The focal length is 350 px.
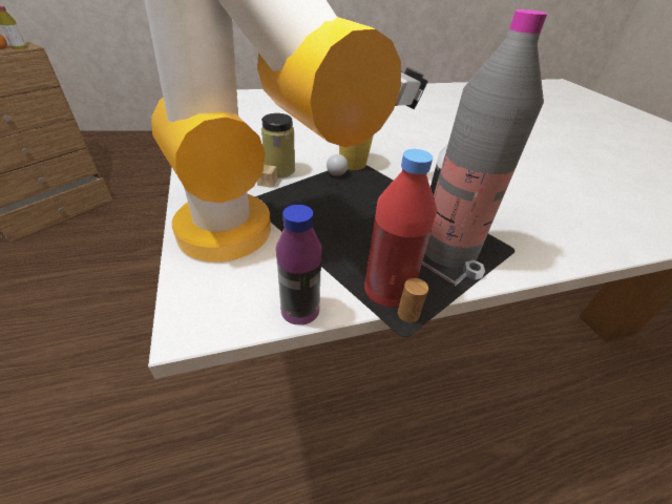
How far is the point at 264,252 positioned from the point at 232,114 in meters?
0.20

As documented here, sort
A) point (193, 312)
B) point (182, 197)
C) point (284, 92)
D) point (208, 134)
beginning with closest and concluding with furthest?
point (284, 92) < point (208, 134) < point (193, 312) < point (182, 197)

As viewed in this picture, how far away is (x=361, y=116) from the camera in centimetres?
36.3

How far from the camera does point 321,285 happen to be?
48.4 centimetres

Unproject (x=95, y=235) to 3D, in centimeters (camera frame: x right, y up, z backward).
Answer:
(-130.1, 8.8, -190.2)

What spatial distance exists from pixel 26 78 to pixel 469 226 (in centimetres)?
213.8

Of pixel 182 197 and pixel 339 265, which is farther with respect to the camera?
pixel 182 197

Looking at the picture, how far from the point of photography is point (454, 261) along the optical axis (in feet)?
1.69

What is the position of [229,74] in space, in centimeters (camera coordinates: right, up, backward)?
(-11.9, 19.9, -39.4)

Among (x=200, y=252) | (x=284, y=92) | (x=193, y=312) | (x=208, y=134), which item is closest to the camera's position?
(x=284, y=92)

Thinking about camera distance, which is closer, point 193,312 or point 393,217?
point 393,217

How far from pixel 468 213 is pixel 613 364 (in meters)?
1.49

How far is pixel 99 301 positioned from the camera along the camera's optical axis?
5.146ft

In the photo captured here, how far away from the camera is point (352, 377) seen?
1358 millimetres

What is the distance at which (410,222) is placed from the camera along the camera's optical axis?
369mm

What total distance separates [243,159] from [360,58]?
0.617 feet

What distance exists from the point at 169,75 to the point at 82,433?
1.29 metres

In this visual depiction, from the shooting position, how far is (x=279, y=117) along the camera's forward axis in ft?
2.12

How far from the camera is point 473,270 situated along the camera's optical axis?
500mm

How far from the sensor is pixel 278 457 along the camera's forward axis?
1.14 m

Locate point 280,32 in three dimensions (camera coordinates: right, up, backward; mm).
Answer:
(-51, 204, -327)

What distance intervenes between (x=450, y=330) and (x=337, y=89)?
141.2 centimetres
